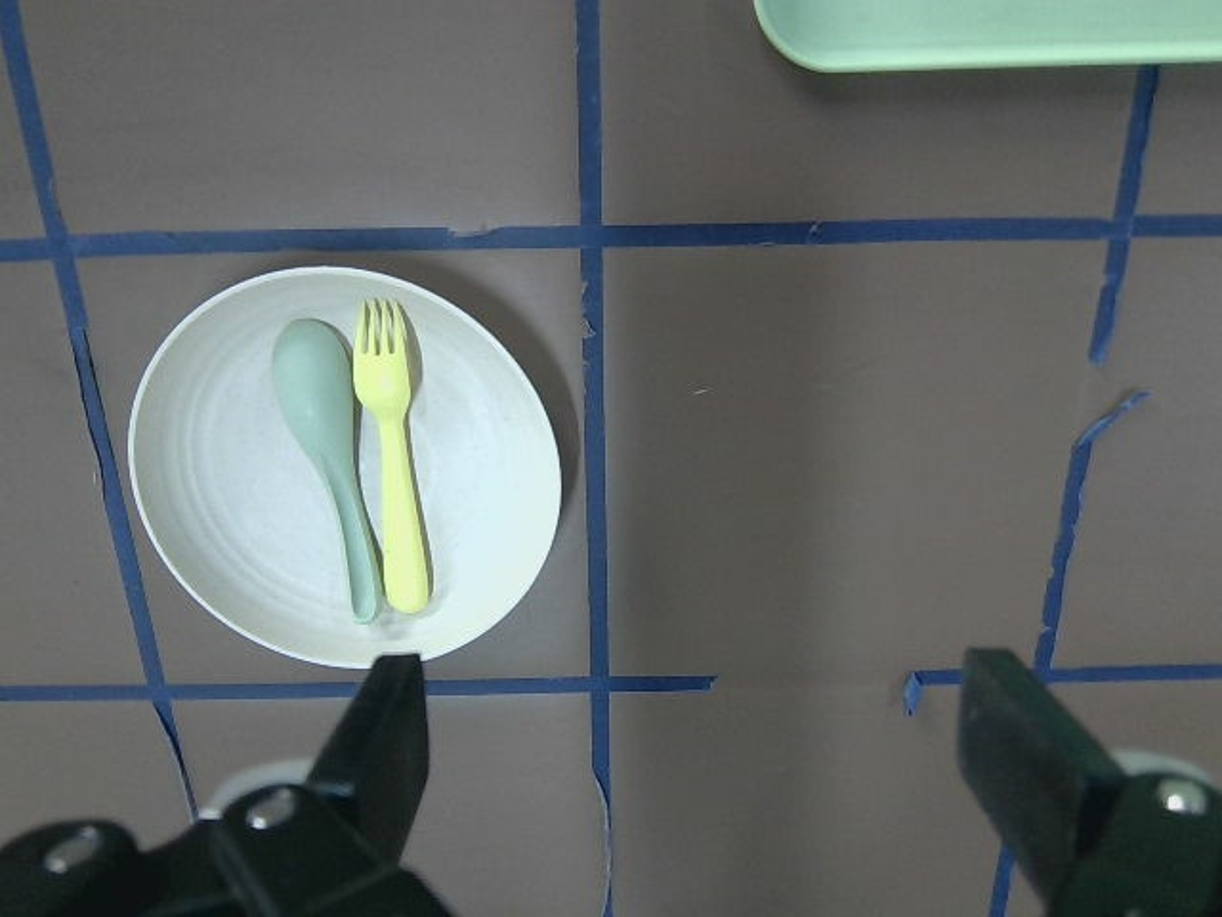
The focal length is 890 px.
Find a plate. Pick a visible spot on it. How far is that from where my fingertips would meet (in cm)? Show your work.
Where the fingertips would meet: pixel (691, 672), depth ≈ 15.9 cm
Plate: pixel (235, 507), depth ≈ 43.5 cm
Ahead = object depth − fingertip depth = 43.5 − 15.9 = 27.6 cm
Right of the fingertips ≈ -20.2 cm
Down from the fingertips ≈ -1.3 cm
Straight-line distance = √(ahead² + right² + down²) = √(27.6² + (-20.2)² + (-1.3)²) = 34.2 cm
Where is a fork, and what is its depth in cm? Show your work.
Pixel: (379, 352)
Edge pixels: (374, 301), (404, 611)
Span in pixels = √((404 − 374)² + (611 − 301)²) = 311 px
Physical span ≈ 15.2 cm
Distance = focal length × physical span ÷ span in pixels = 890 × 15.2 ÷ 311 = 43.5 cm
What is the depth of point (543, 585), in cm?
46.0
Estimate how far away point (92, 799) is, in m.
0.505
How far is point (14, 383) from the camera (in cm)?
42.0
